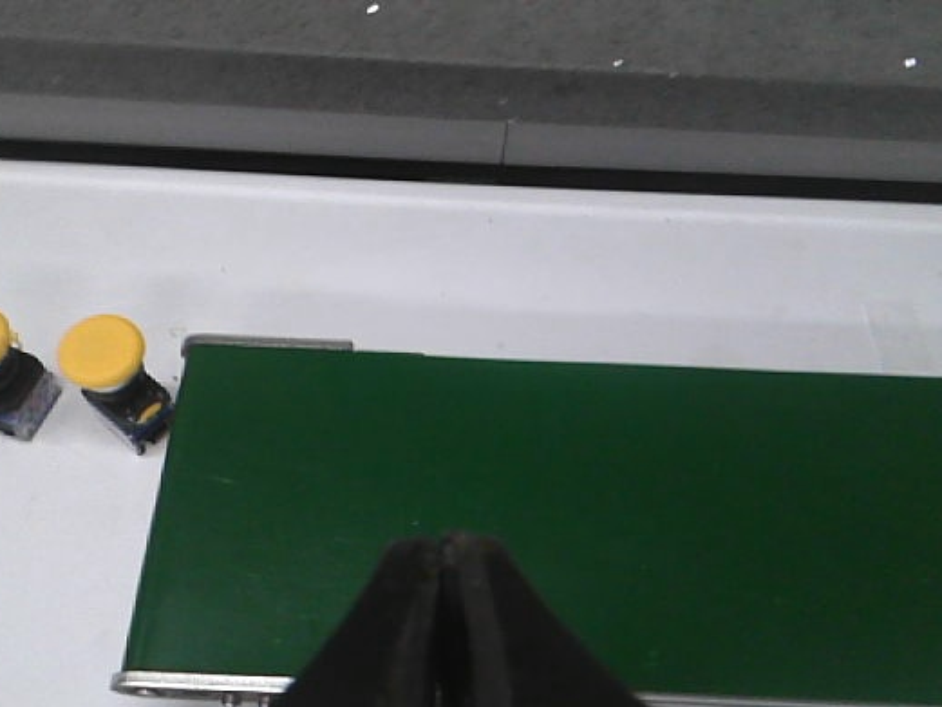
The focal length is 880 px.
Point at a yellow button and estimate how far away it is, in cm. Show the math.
Location: (100, 351)
Edges: (58, 352), (143, 352)
Size in pixels = 143 − 58 = 85 px
True size ≈ 3.7 cm
Distance from the camera = focal length × true size ÷ size in pixels = 880 × 3.7 ÷ 85 = 38.3 cm
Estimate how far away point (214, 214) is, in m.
0.530
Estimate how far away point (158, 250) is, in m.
0.516
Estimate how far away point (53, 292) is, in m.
0.501
